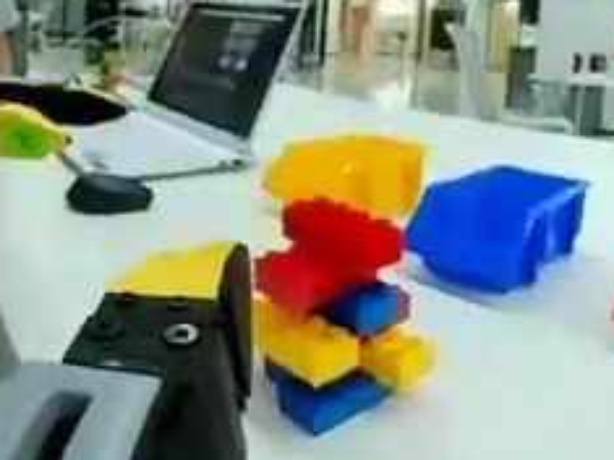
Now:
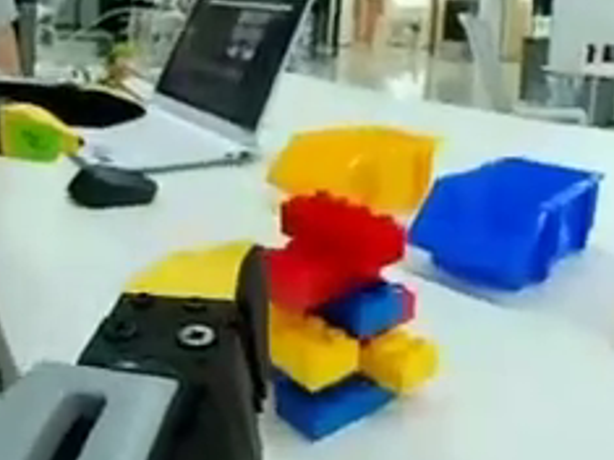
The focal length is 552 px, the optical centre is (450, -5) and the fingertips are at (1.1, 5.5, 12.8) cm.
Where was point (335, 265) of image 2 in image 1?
[335, 267]
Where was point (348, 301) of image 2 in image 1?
[348, 302]
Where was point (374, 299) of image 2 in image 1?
[373, 299]
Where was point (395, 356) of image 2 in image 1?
[394, 354]
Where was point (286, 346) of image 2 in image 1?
[288, 344]
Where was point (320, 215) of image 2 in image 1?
[320, 219]
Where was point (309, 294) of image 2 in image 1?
[310, 295]
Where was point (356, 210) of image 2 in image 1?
[356, 214]
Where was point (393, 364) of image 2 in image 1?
[391, 362]
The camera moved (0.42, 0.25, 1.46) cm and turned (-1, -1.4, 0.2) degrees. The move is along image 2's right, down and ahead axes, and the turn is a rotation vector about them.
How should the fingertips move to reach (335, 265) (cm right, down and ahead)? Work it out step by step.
Same point in image 1: (335, 267)
Lens distortion: too large to triangulate
Depth by eye ≈ 24.1 cm
Right of the camera ≈ -5.6 cm
Down from the camera ≈ 13.1 cm
Offset = (right, down, depth) − fingertips = (-5.6, 13.1, 24.1) − (1.1, 5.5, 12.8) = (-6.7, 7.6, 11.3) cm
Between the fingers? no
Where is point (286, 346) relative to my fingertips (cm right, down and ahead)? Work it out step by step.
Same point in image 1: (288, 344)
Lens distortion: large, but it has little effect on this depth
Without the rotation = (288, 344) rotated by (1, 1.4, -0.2) degrees = (305, 329)
Parallax in x = 305 − 286 = 19 px
Pixels from centre = 305 − 450 = -145 px
Depth = (focal length × move right − pixels from centre × move ahead) ÷ parallax = (552 × 0.42 − (-145) × 1.46) ÷ 19 = (231.84 − (-211.7)) ÷ 19 = 443.54 ÷ 19 = 23.3 cm
Right of the camera ≈ -8.5 cm
Down from the camera ≈ 18.0 cm
Offset = (right, down, depth) − fingertips = (-8.5, 18.0, 23.3) − (1.1, 5.5, 12.8) = (-9.6, 12.5, 10.5) cm
Between the fingers? no
